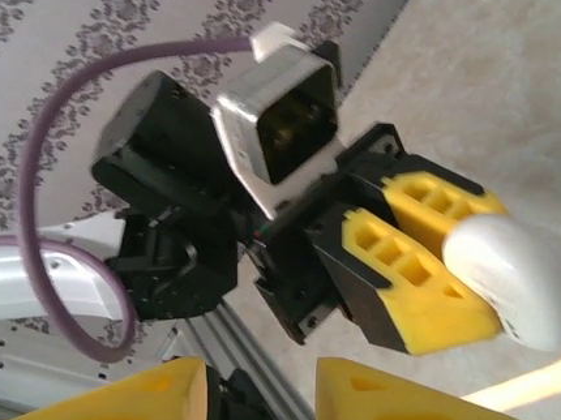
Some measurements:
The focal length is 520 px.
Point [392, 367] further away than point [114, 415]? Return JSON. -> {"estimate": true}
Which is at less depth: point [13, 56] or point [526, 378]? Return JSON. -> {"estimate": "point [526, 378]"}
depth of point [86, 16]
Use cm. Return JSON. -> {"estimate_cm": 67.6}
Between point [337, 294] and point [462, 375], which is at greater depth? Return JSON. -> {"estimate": "point [462, 375]"}
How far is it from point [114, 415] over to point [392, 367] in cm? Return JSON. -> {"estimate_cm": 47.2}
